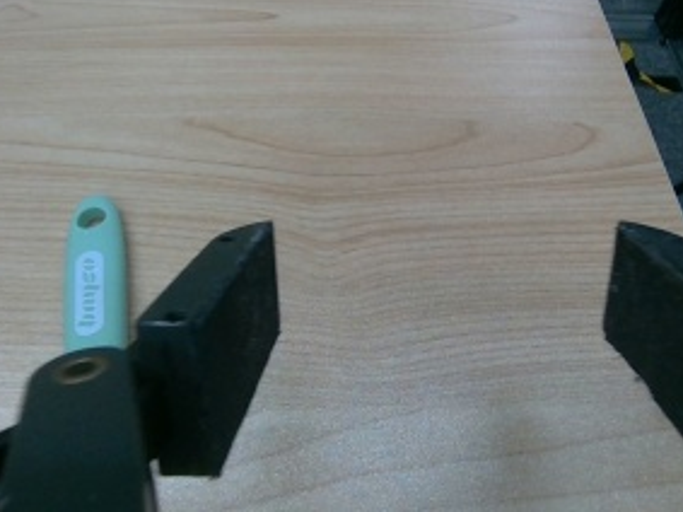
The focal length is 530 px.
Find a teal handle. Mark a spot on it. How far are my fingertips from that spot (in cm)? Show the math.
Where the fingertips would meet: pixel (441, 252), depth ≈ 11.2 cm
Teal handle: pixel (97, 252), depth ≈ 14.1 cm
Ahead = object depth − fingertip depth = 14.1 − 11.2 = 2.9 cm
Right of the fingertips ≈ -9.0 cm
Down from the fingertips ≈ 0.2 cm
Distance = √(ahead² + right² + down²) = √(2.9² + (-9.0)² + 0.2²) = 9.5 cm
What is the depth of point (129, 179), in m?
0.162
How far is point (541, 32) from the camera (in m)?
0.211
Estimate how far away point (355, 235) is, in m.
0.156
